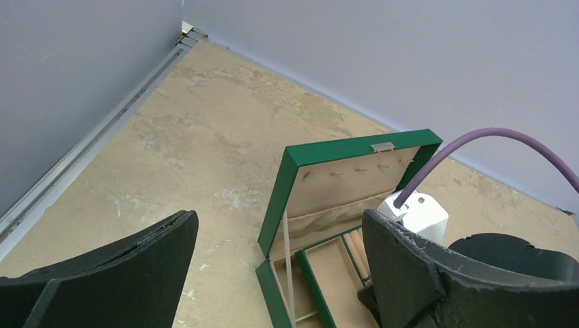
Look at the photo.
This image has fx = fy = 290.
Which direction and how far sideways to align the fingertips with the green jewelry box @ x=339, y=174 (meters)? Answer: 0.063 meters right
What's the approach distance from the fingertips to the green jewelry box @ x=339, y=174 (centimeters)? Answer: about 15.3 centimeters
